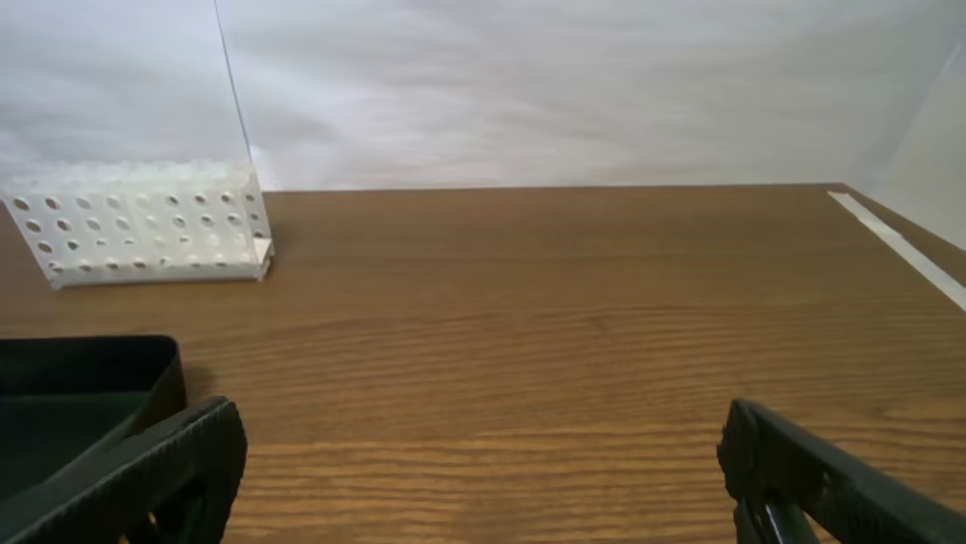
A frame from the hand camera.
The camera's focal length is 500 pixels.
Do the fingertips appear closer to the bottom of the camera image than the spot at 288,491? No.
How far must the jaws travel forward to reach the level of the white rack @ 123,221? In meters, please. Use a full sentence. The along-axis distance from the fingertips to the white rack @ 123,221 works out to 0.276 meters.
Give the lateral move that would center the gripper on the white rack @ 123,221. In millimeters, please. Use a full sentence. Lining my fingers up with the white rack @ 123,221 takes a sideways move of 317 millimeters left.
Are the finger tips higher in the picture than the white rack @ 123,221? No.
